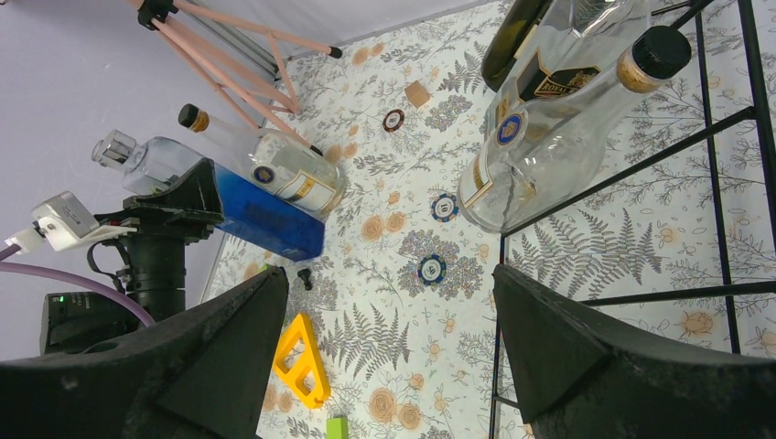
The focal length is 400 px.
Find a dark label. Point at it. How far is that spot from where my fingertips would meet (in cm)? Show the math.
Where the fingertips would meet: at (389, 272), depth ≈ 14.9 cm
Dark label: at (543, 82), depth ≈ 33.9 cm
Forward = object depth - fingertip depth = 33.9 - 14.9 = 19.0 cm
Right of the fingertips ≈ 13.1 cm
Down from the fingertips ≈ -14.0 cm
Straight-line distance = sqrt(forward^2 + right^2 + down^2) = sqrt(19.0^2 + 13.1^2 + (-14.0)^2) = 27.0 cm
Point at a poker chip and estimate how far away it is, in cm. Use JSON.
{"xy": [432, 269], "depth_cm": 50.1}
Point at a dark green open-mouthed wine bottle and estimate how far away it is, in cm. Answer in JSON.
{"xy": [500, 64], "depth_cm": 44.8}
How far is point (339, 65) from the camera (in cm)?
76.6
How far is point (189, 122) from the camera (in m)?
0.470
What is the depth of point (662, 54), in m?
0.207
